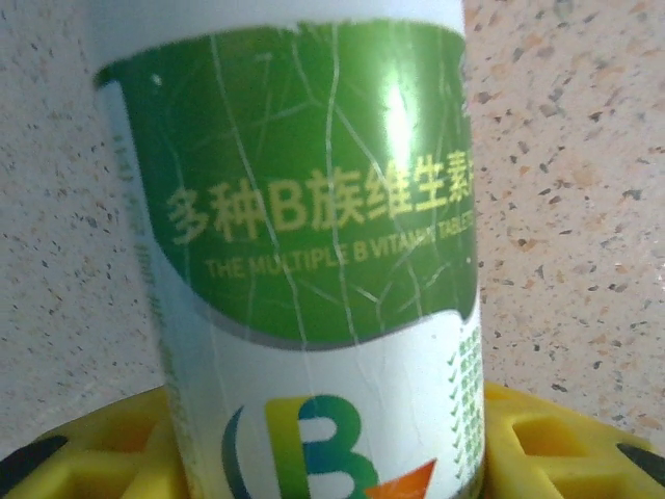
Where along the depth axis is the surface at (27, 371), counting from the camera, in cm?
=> About 20.5 centimetres
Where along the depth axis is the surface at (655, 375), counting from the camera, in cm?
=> About 10.7 centimetres
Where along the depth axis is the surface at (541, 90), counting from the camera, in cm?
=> About 8.9 centimetres
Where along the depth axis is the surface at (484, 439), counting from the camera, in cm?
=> About 6.2 centimetres
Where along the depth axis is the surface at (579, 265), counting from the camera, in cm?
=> About 10.2 centimetres
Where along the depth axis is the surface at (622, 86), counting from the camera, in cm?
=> About 8.4 centimetres
